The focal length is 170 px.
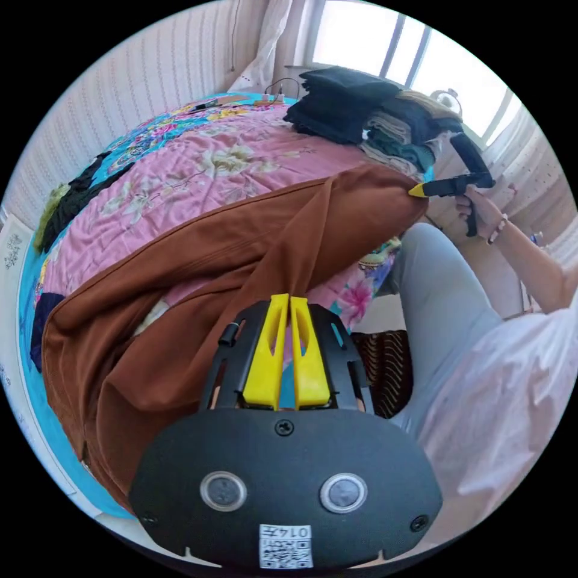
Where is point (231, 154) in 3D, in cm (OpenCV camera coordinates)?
(-17.6, -41.8, 38.2)

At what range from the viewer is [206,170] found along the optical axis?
35.6 cm

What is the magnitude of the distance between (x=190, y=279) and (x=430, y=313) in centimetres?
44.5

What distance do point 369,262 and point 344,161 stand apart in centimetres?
35.6

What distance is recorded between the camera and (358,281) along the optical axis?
0.316 metres

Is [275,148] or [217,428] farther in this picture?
[275,148]

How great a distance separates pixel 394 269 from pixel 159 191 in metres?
0.676

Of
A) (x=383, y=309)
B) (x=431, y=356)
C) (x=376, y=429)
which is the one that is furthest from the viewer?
(x=383, y=309)

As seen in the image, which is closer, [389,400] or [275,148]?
[389,400]

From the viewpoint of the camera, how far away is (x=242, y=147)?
0.395 metres

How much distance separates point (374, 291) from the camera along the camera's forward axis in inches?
14.06

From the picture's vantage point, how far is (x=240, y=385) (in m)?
0.064

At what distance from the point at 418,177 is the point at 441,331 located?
56.3 centimetres

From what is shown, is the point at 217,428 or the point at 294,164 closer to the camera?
the point at 217,428

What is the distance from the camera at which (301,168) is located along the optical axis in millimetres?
367

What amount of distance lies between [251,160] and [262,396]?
523 millimetres

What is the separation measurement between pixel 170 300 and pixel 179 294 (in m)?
0.019

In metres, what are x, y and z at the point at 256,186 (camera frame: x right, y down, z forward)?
(-0.077, -0.244, 0.334)

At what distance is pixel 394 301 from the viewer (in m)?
0.950

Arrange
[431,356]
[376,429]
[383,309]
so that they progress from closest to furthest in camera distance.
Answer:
[376,429], [431,356], [383,309]

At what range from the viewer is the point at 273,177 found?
34.6cm

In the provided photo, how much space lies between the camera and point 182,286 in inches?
9.37

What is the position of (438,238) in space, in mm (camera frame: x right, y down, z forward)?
(387, -149, 327)
